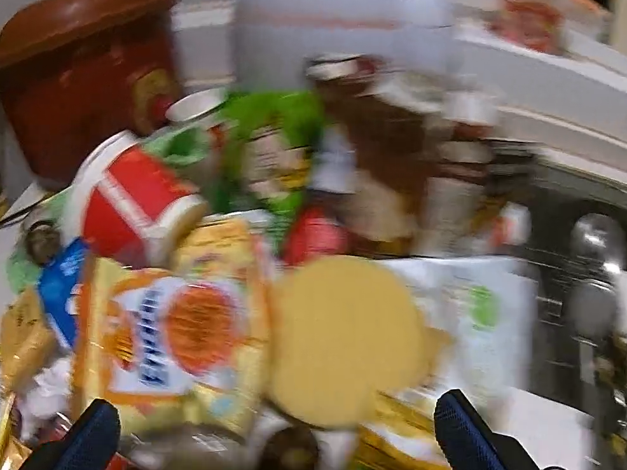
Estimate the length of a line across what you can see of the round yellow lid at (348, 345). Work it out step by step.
Physical size ≈ 8.7 cm
Edges: (344, 426), (354, 257)
Apparent size = √((354 − 344)² + (426 − 257)²) = 169 px
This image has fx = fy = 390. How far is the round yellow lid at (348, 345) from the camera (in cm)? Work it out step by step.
Depth = focal length × physical size ÷ apparent size = 390 × 8.7 ÷ 169 = 20.1 cm
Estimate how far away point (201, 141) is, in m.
0.251
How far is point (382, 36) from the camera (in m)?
0.217
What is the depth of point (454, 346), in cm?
20.5
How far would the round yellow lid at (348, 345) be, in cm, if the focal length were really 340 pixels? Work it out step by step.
Depth = focal length × physical size ÷ apparent size = 340 × 8.7 ÷ 169 = 17.5 cm
